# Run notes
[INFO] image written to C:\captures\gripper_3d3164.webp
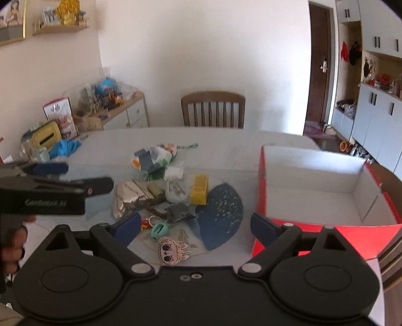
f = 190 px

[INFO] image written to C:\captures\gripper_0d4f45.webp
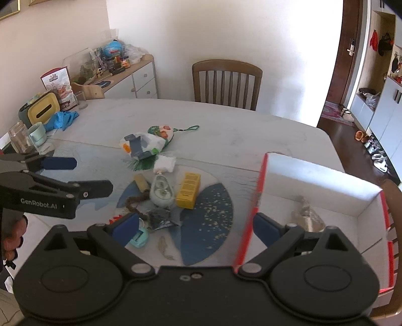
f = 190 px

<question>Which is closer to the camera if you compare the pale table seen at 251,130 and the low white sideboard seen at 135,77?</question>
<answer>The pale table.</answer>
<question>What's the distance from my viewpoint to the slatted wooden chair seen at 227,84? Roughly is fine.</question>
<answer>About 46in.</answer>
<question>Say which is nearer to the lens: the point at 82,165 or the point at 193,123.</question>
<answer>The point at 82,165.</answer>
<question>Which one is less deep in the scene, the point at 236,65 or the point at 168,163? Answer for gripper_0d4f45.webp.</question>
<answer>The point at 168,163.</answer>
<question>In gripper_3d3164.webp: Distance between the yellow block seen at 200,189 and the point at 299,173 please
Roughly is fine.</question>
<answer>About 9in.</answer>
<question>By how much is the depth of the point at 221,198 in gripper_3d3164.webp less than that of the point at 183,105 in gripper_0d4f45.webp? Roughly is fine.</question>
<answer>10in.</answer>
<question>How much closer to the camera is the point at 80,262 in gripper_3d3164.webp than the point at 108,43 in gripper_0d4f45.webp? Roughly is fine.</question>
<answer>39in.</answer>
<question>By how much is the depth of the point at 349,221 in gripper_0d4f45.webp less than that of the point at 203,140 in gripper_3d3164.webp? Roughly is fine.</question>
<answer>14in.</answer>
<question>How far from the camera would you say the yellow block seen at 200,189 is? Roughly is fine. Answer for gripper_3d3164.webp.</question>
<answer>About 16in.</answer>
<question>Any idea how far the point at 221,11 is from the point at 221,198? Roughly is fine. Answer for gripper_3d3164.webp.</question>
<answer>About 50in.</answer>
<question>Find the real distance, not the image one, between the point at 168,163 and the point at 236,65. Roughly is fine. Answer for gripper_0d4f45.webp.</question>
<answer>About 37in.</answer>
